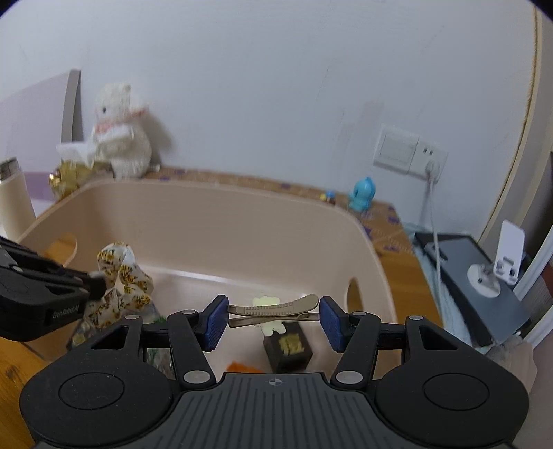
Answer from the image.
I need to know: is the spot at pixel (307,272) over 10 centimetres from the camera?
Yes.
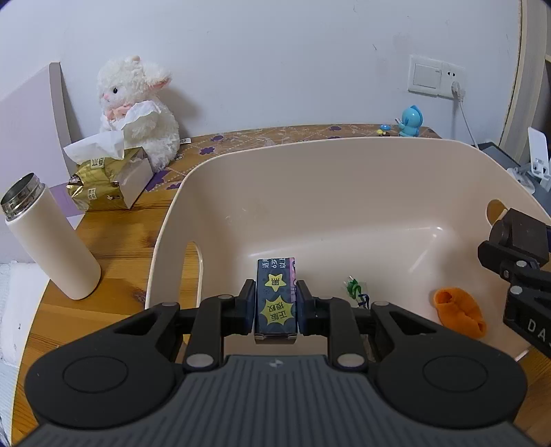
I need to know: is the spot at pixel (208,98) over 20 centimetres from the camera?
Yes.
